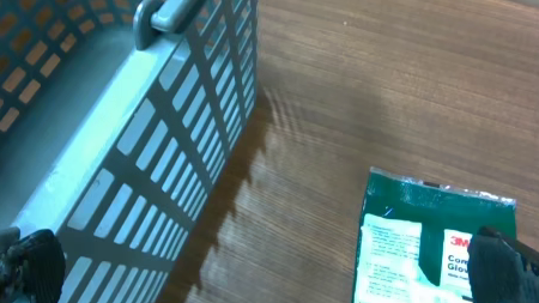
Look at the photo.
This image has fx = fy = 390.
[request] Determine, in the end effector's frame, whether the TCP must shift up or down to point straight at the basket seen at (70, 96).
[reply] To aim directly at the basket seen at (70, 96), the end effector must shift, in its own frame, down.
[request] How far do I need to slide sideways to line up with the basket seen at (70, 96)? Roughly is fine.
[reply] I need to move sideways to line up with the basket seen at (70, 96), and the move is 23 centimetres to the left.
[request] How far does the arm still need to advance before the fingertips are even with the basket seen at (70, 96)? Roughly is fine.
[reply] To be level with the basket seen at (70, 96), the gripper must still advance 34 centimetres.
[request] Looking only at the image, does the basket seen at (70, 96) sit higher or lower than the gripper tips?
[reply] In the image, the basket seen at (70, 96) appears higher than the gripper tips.
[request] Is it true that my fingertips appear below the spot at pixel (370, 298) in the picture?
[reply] No.
